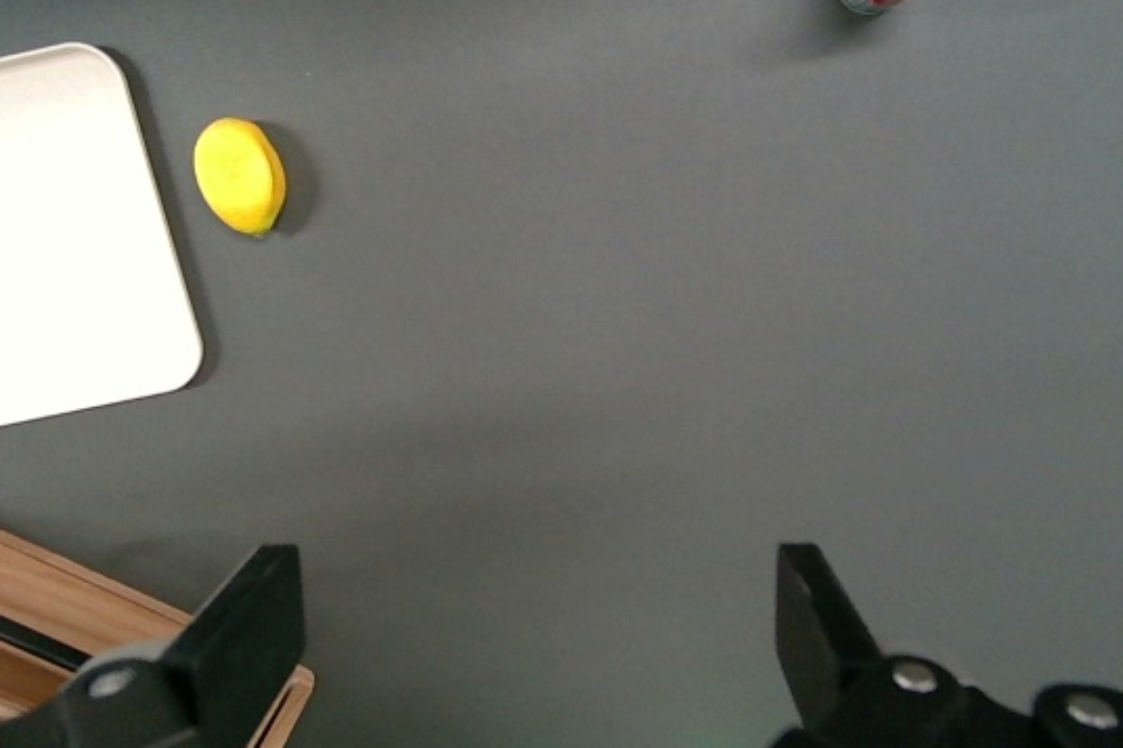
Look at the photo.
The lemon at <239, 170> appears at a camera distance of 57.3 centimetres.
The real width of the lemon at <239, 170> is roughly 5.9 centimetres.
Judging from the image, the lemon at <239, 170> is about 8.3 centimetres long.
